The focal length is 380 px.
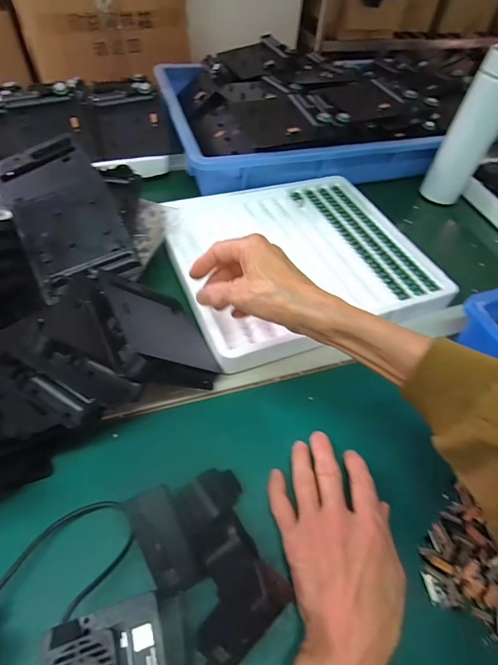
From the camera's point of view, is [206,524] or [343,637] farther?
[206,524]

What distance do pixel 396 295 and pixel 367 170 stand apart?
0.305 meters

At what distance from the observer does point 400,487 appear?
354mm

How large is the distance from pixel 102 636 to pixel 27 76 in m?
2.164

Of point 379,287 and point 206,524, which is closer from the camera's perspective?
point 206,524

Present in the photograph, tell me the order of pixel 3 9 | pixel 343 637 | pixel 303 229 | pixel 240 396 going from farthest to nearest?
pixel 3 9 → pixel 303 229 → pixel 240 396 → pixel 343 637

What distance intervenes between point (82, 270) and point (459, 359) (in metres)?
0.368

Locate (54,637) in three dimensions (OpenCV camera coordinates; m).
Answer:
(-0.118, 0.183, 0.236)

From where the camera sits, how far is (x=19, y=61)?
5.251 feet

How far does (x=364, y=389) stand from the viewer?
0.390 metres

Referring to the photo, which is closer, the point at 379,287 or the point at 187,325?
the point at 187,325

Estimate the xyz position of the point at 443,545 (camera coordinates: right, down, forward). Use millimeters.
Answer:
(161, 176, 326)

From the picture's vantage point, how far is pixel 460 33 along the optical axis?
6.722 feet

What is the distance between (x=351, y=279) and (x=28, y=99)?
1.847 feet

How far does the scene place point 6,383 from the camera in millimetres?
281

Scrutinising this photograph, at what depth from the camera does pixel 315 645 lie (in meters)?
0.259

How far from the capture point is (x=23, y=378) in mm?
285

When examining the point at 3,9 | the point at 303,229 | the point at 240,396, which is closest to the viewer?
the point at 240,396

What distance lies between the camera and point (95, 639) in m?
0.233

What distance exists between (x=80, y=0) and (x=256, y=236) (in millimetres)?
1686

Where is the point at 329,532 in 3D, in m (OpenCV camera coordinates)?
(0.060, 0.149, 0.292)

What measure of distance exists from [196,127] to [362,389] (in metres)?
0.574

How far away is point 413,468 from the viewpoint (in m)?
0.359
